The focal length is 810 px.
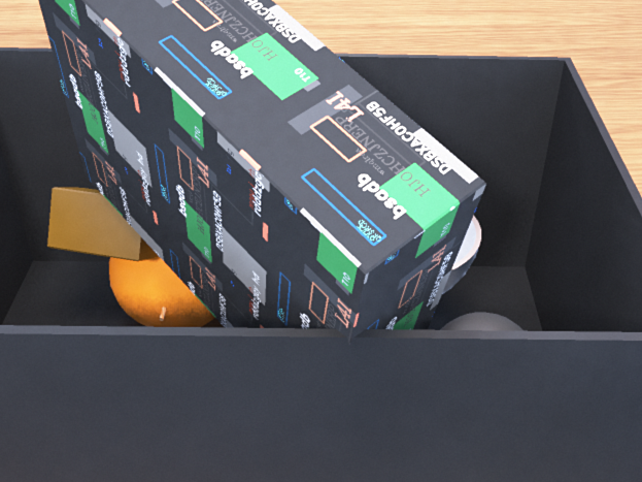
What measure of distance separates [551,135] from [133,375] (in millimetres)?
337

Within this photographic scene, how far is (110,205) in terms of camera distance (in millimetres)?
476

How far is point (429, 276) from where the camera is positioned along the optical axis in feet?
1.07

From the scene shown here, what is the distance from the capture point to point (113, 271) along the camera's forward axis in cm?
52.0

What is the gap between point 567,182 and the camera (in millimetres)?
500

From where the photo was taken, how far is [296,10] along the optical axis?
3.399ft

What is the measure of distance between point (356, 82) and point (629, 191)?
160 millimetres

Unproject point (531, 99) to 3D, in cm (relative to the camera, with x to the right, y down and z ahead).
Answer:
(13.7, -9.2, 52.8)

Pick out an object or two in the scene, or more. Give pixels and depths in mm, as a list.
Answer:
- block [93, 226]: 480 mm
- box [249, 146]: 295 mm

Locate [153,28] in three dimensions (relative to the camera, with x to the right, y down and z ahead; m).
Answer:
(-0.066, -0.083, 0.323)

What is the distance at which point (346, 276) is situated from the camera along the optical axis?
0.28 m

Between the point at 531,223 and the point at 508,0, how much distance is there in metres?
0.58

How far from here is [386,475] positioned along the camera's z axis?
360 mm

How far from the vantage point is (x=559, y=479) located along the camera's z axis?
359 millimetres

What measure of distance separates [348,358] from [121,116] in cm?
15.3
